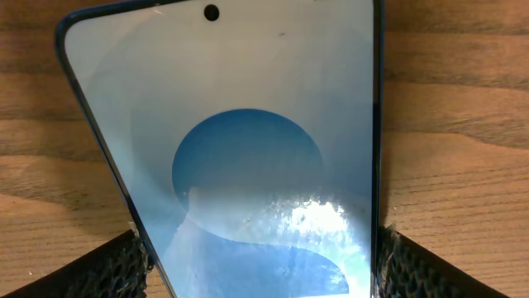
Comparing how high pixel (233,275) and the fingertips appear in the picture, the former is lower.
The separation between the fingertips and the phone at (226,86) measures 5.6 cm.
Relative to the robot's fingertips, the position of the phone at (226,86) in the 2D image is higher.
